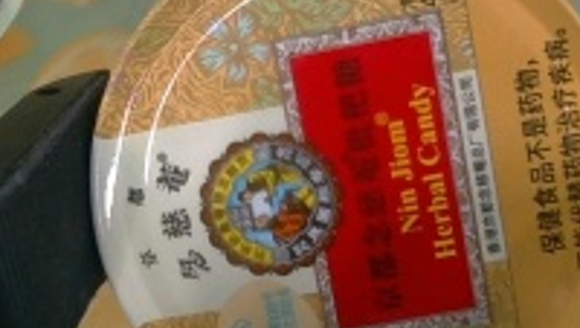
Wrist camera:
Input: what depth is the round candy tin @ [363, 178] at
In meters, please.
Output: About 0.07m.
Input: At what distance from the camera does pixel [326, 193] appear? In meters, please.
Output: I'd estimate 0.07m.
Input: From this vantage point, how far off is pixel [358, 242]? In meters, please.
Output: 0.07m.
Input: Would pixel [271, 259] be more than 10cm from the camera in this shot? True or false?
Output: False.
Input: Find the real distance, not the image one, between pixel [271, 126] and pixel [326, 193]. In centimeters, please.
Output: The distance is about 1cm.
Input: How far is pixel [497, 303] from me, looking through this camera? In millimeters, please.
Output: Roughly 75mm from the viewpoint.
